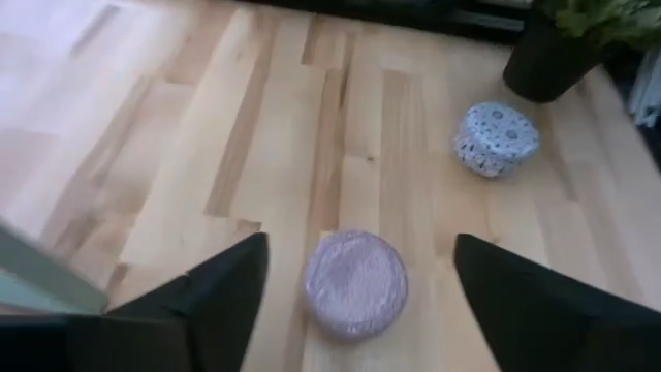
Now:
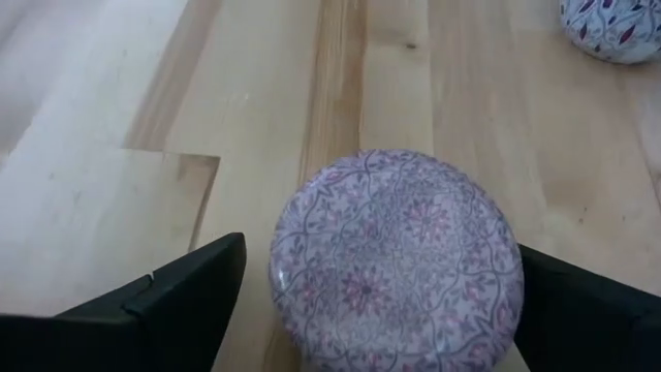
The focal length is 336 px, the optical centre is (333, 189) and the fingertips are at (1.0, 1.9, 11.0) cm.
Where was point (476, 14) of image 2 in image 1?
[408, 140]
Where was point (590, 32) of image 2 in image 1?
[466, 160]
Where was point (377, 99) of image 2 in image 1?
[349, 191]
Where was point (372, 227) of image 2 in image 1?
[347, 265]
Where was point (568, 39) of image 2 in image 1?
[457, 159]
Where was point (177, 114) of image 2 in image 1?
[235, 194]
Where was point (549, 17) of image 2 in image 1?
[448, 144]
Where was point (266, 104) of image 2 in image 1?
[287, 190]
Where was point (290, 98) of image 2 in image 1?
[300, 187]
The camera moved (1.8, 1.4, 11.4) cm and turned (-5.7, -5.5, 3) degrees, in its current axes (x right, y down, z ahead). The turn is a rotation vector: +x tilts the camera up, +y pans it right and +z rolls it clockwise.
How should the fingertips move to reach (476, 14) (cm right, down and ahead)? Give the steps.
In image 1: (408, 140)
Lens distortion: small
Without the rotation = (408, 140) rotated by (5.7, 5.5, -3) degrees = (441, 98)
Disparity in y = 98 - 14 = 84 px
Pixels from centre = 98 - 189 = -91 px
Depth = (focal length * move down - pixels from centre * move ahead) / disparity = (336 * 1.4 - (-91) * 11.4) / 84 = (470.4 - (-1037.4)) / 84 = 1507.8 / 84 = 17.9 cm
Right of the camera ≈ 7.8 cm
Down from the camera ≈ -9.4 cm
From the fingertips = (right, down, depth) - fingertips = (7.8, -9.4, 17.9) - (1.0, 1.9, 11.0) = (6.8, -11.3, 6.9) cm
Between the fingers? no
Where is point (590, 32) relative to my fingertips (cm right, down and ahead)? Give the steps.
In image 1: (466, 160)
Lens distortion: small
Without the rotation = (466, 160) rotated by (5.7, 5.5, -3) degrees = (505, 116)
Disparity in x = 505 - 590 = -85 px
Pixels from centre = 505 - 333 = 172 px
Depth = (focal length * move right - pixels from centre * move ahead) / disparity = (336 * 1.8 - 172 * 11.4) / (-85) = (604.8 - 1960.8) / (-85) = -1356 / (-85) = 16.0 cm
Right of the camera ≈ 12.4 cm
Down from the camera ≈ -7.6 cm
From the fingertips = (right, down, depth) - fingertips = (12.4, -7.6, 16.0) - (1.0, 1.9, 11.0) = (11.4, -9.5, 5.0) cm
Between the fingers? no
